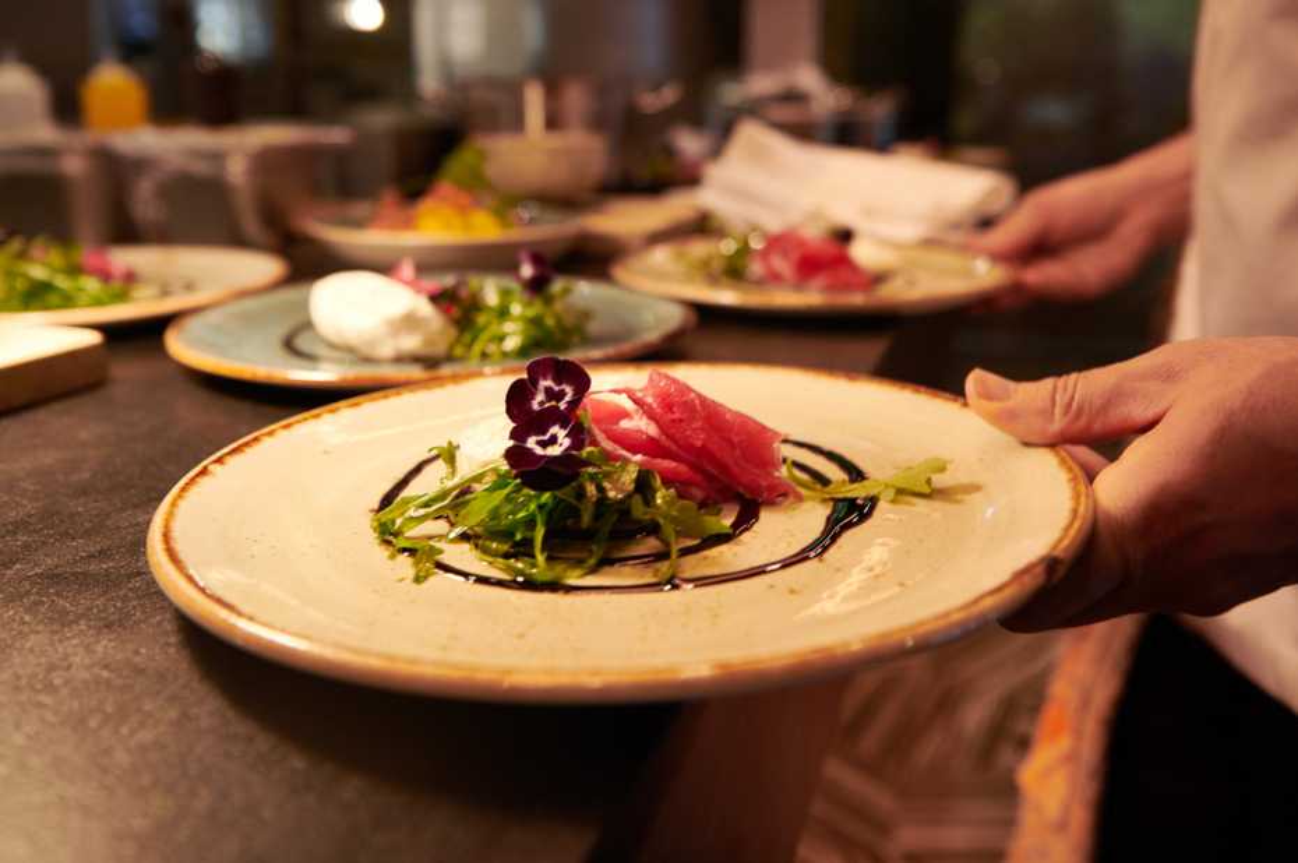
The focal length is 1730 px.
The green salad greens at [592, 486] have a depth from the camera of 54.0 centimetres.
Seen from the camera, the surface at [719, 433] lies at a depth of 57.5 centimetres.
The depth at the white folded napkin is 122.8 centimetres.
How much farther the surface at [723, 179] is than the surface at [404, 476] from the camera: 67.0 centimetres.
The prosciutto slice at [691, 441] lies at roughly 57.5 centimetres from the camera.
Between the blurred plate in background at [316, 363] and the surface at [1108, 245], the one that comes first in depth is the blurred plate in background at [316, 363].
